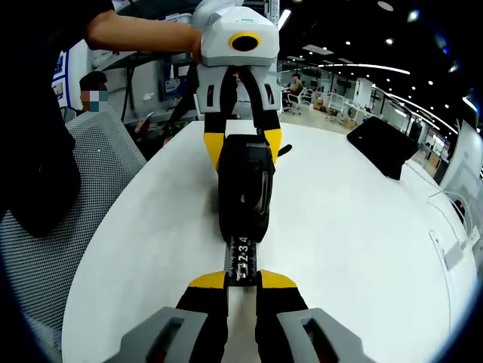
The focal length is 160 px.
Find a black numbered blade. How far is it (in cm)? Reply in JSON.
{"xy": [242, 272], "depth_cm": 11.8}
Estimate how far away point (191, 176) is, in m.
0.243
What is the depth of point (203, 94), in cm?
14.4
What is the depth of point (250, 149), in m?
0.126
